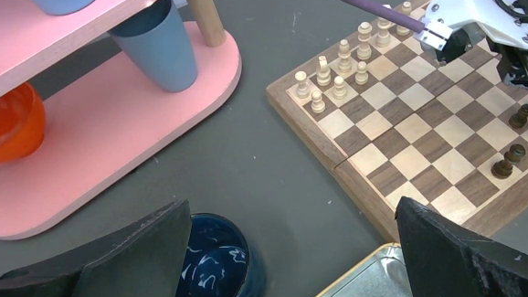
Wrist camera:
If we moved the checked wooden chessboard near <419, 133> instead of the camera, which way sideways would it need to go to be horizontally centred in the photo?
Left

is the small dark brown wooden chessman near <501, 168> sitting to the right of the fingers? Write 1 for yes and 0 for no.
1

